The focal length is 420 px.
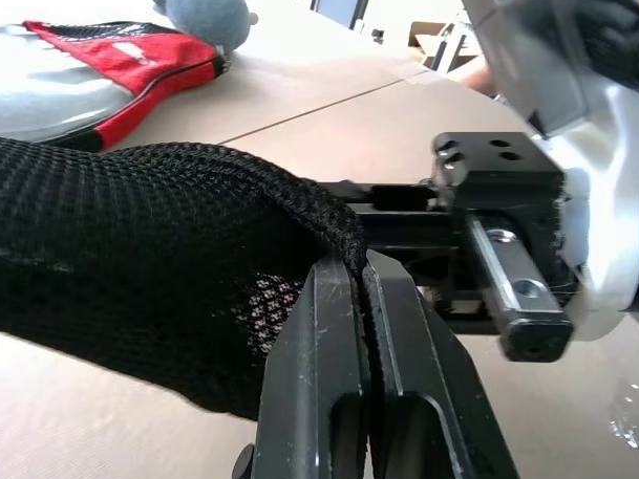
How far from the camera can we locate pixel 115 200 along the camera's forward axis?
8.6cm

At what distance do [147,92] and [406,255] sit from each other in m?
0.255

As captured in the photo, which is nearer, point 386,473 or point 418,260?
point 386,473

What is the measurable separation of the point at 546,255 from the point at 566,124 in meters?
0.039

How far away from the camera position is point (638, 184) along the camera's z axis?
0.356 feet

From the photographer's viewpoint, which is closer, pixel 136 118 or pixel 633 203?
pixel 633 203

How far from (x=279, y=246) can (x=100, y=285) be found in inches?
1.60

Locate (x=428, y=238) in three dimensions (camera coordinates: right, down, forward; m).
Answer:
(0.032, 0.000, 0.123)

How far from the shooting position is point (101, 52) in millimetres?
312

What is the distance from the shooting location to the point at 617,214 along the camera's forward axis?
0.112 metres

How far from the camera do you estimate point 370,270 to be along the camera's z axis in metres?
0.085

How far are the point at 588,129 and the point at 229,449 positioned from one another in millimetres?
156

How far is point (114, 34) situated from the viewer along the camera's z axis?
0.349 meters

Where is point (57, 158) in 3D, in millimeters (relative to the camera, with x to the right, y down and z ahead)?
(-60, -19, 94)

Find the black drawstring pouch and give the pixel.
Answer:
(136, 262)

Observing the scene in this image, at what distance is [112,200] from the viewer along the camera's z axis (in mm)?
86

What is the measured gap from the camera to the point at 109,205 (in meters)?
0.084

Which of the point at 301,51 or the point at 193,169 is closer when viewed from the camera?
the point at 193,169
